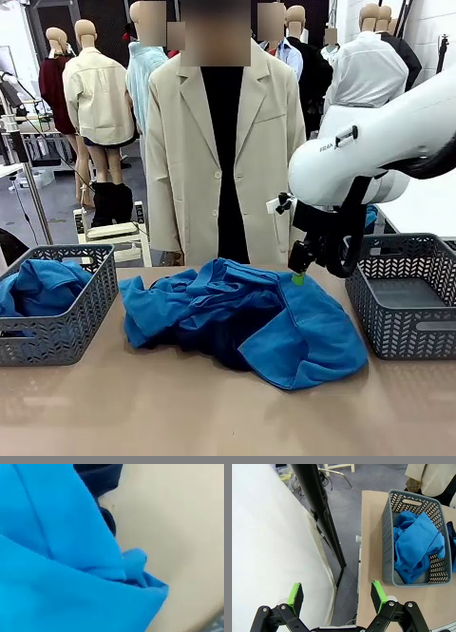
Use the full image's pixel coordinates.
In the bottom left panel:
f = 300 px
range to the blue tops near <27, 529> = 14.4 centimeters
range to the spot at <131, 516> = 25.9 centimeters
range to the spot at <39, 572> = 14.6 centimeters
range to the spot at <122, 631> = 18.3 centimeters
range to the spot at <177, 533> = 26.6 centimeters
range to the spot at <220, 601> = 28.1 centimeters
